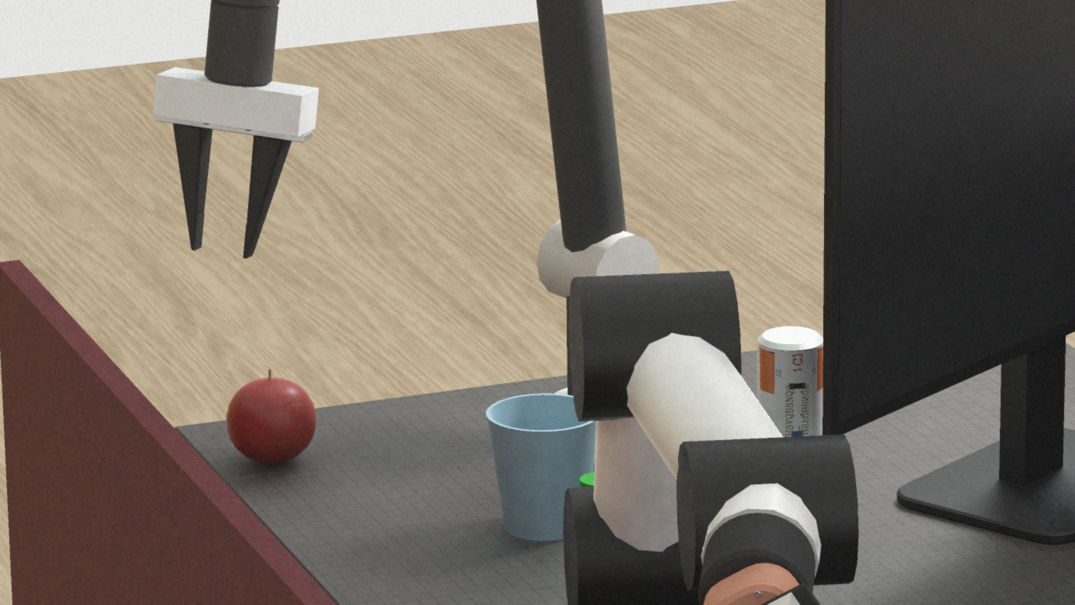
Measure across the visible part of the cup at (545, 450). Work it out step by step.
Actual size ≈ 12.3 cm
Edge pixels: (536, 394), (560, 539)
Apparent size = √((560 − 536)² + (539 − 394)²) = 147 px
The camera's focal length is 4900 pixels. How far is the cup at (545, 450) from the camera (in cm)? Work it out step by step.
Distance = focal length × actual size / apparent size = 4900 × 12.3 / 147 = 410.0 cm
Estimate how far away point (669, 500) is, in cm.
349.7
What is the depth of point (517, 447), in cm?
383.5
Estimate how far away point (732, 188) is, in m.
7.742
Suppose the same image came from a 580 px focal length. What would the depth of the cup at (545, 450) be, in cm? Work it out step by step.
Distance = focal length × actual size / apparent size = 580 × 12.3 / 147 = 48.5 cm
